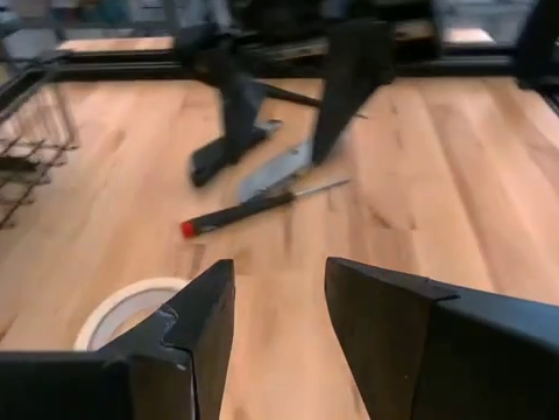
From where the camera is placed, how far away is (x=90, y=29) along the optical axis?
2.190m

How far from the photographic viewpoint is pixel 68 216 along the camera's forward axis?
35.1 cm

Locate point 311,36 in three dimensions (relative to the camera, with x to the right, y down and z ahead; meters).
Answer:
(0.020, -0.111, 0.244)

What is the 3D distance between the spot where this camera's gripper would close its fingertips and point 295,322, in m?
0.169

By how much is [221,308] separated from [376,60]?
0.196 m

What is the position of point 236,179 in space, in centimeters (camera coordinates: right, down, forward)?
(-4.4, -3.2, 38.7)

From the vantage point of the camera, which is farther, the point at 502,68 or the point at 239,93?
the point at 502,68

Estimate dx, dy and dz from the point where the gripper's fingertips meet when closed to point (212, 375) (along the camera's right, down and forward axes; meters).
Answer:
(-0.015, 0.012, -0.036)

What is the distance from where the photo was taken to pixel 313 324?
266 millimetres

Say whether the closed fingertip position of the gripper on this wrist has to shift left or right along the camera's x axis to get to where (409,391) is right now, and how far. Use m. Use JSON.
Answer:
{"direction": "right", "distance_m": 0.021}

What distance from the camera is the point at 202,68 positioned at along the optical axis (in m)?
0.264

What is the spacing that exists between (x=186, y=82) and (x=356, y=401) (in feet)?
1.582

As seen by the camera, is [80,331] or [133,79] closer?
[80,331]

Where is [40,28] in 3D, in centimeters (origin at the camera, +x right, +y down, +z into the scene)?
(-145.7, -110.5, 217.9)

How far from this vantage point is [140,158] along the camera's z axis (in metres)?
0.417

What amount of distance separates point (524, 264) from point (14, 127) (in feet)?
1.884

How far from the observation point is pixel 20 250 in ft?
1.050

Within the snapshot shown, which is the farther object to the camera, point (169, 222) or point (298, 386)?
point (169, 222)

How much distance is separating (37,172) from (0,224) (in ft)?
0.272

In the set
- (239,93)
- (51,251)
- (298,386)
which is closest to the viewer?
(298,386)

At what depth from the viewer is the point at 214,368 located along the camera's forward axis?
7.6cm

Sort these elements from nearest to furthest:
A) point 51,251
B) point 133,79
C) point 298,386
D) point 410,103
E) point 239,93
point 298,386 → point 239,93 → point 51,251 → point 410,103 → point 133,79

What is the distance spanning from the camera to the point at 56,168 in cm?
40.8

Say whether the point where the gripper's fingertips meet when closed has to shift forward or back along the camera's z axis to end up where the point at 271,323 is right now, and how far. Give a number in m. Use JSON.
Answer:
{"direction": "forward", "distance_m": 0.157}

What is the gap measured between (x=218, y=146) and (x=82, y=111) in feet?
0.809

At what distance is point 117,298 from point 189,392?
0.232 meters

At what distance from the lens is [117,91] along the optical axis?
1.780ft
